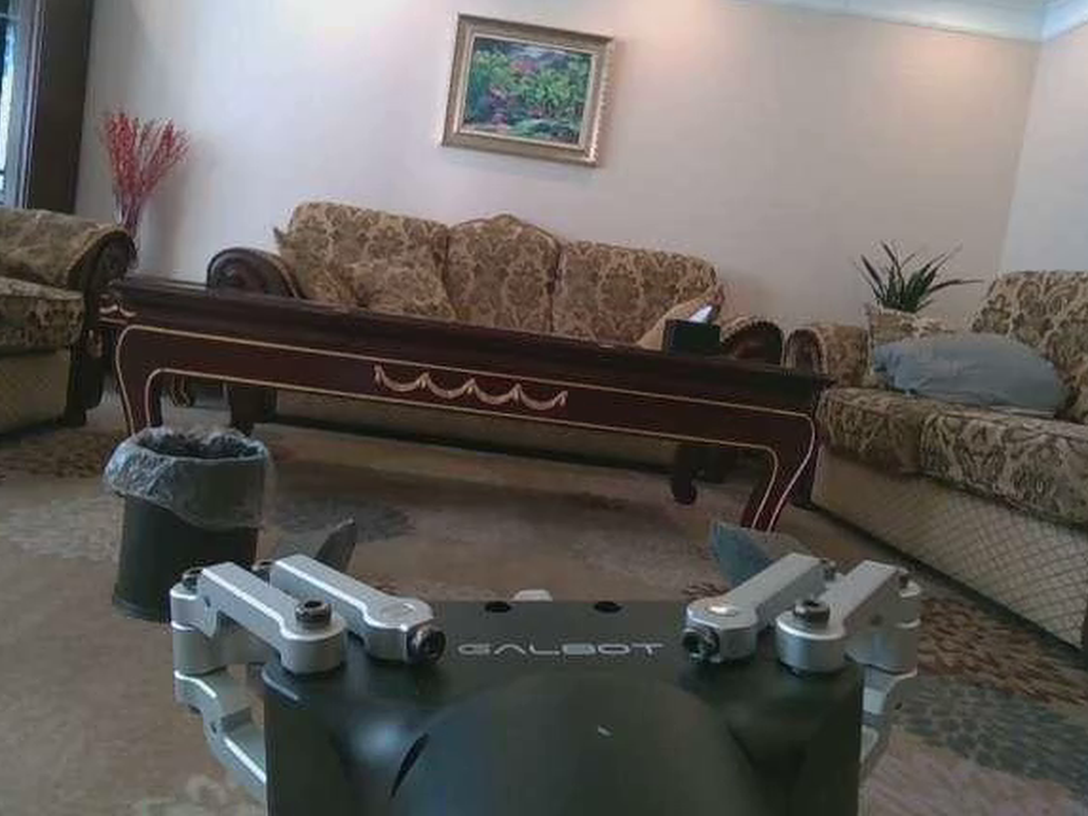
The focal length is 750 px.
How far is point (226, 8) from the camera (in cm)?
374.9
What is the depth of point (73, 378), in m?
2.37
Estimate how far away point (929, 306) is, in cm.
389.0
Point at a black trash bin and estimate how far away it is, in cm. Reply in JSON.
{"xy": [192, 484], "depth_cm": 116.2}
